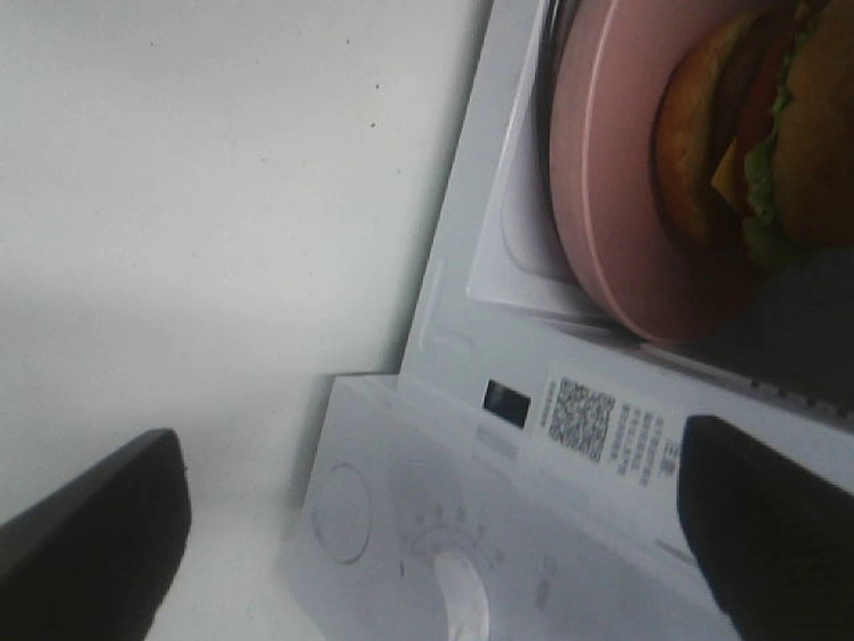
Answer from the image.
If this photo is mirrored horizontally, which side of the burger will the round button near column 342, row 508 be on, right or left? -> Right
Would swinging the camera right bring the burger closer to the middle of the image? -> Yes
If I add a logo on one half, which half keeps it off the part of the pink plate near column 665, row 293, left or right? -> Left
